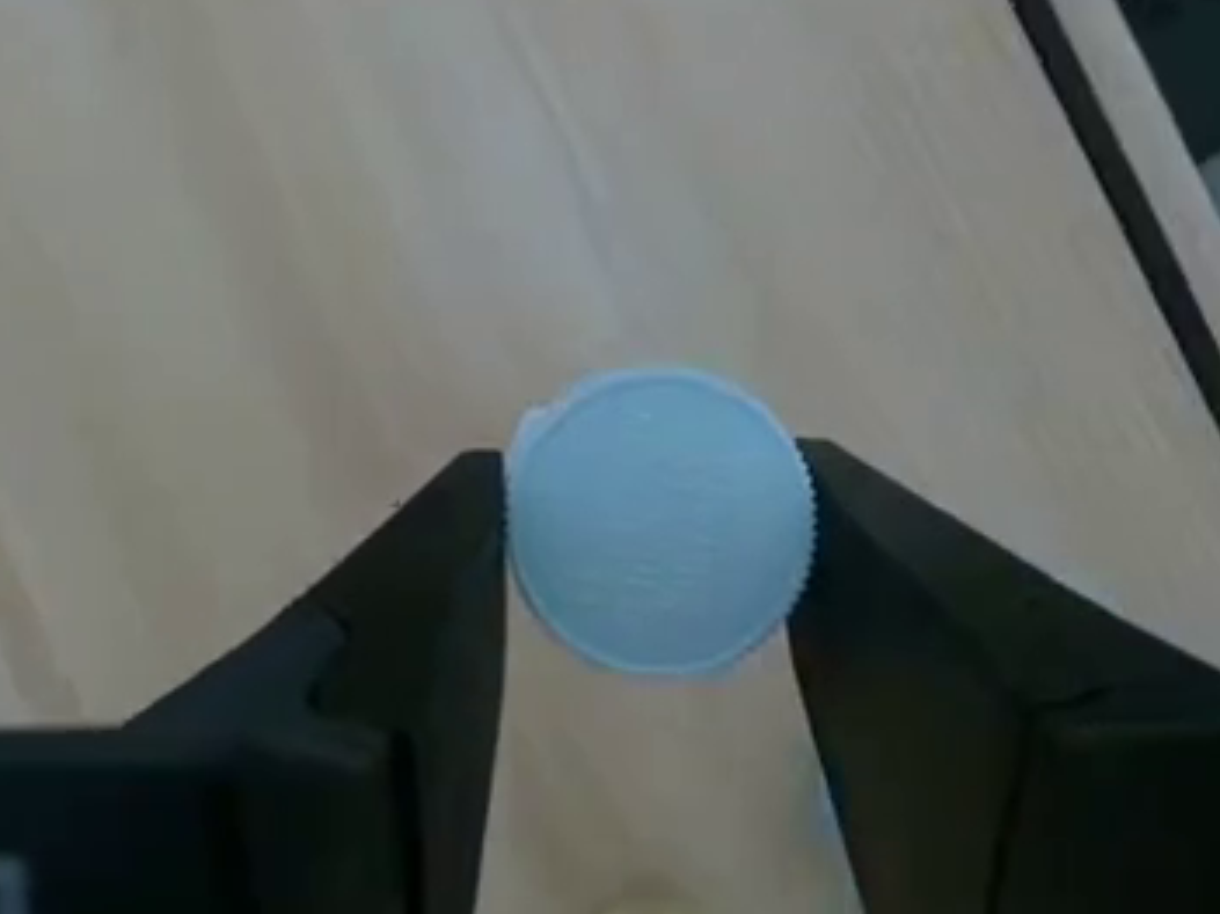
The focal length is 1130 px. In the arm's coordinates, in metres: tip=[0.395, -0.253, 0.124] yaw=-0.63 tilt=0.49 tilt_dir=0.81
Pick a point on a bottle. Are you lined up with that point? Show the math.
Bottle: at (658, 519)
Where the gripper would land: (634, 496)
Gap right in the picture ≈ -0.002 m
Gap up in the picture ≈ -0.001 m
Picture right, in the arm's axes = (cos(yaw), sin(yaw)) = (cos(-0.63), sin(-0.63)) = (0.808, -0.589)
Picture up, in the arm's axes = (-sin(yaw), cos(yaw)) = (0.589, 0.808)
Move = gap right × picture right + gap up × picture up = -0.002 × (0.808, -0.589) + (-0.001) × (0.589, 0.808) = (-0.002, 0.000) m
Target = tip + move = (0.395, -0.253) + (-0.002, 0.000) = (0.393, -0.253) m
Length of the move = √((-0.002)² + 0.000²) = 0.002 m
Lined up (within 0.02 m)? 0.002 < 0.02, so yes
